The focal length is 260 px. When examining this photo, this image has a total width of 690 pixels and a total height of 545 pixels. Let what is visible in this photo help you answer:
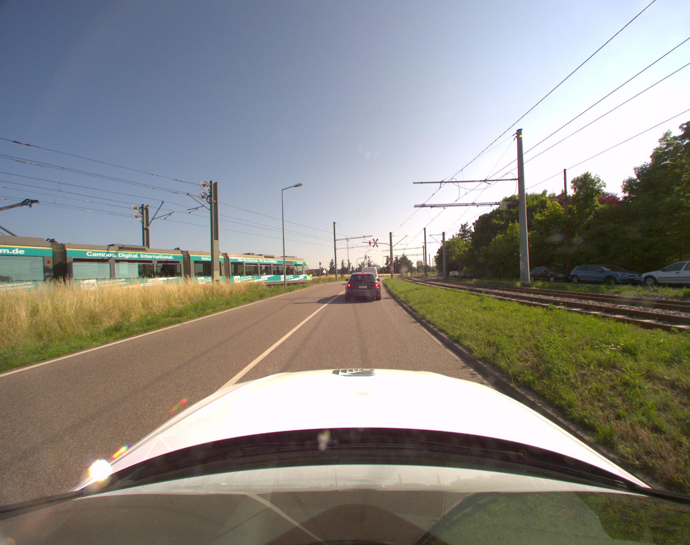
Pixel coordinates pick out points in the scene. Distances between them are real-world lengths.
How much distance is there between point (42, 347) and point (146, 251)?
15.0 meters

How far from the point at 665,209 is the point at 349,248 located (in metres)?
35.7

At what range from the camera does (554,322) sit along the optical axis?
4768 millimetres

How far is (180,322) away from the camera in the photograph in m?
8.10

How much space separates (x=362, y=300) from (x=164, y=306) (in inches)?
331

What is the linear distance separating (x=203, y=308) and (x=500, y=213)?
42.3 meters

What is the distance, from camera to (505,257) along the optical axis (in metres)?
32.2

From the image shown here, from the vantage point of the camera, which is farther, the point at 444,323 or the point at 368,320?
the point at 368,320

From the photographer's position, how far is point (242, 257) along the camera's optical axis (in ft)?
80.1

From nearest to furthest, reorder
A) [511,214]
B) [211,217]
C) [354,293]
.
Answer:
1. [354,293]
2. [211,217]
3. [511,214]

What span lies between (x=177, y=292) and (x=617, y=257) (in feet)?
103

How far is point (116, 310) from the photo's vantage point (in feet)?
27.1

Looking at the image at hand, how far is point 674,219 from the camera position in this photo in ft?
59.5

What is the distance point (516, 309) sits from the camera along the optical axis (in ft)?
20.8

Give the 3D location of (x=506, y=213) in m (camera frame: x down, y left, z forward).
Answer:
(-8.76, -24.37, 40.02)

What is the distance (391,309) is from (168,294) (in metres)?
9.05

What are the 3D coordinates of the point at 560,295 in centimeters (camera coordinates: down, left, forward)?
(107, -924, 1130)

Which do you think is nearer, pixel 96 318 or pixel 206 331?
pixel 206 331

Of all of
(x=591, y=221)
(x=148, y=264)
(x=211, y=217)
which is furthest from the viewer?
(x=591, y=221)

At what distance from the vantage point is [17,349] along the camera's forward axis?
17.2 feet

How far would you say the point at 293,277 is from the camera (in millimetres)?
30570

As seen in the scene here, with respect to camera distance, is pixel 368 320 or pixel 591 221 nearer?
pixel 368 320

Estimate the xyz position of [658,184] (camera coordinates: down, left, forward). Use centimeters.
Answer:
(-700, -2522, 2111)
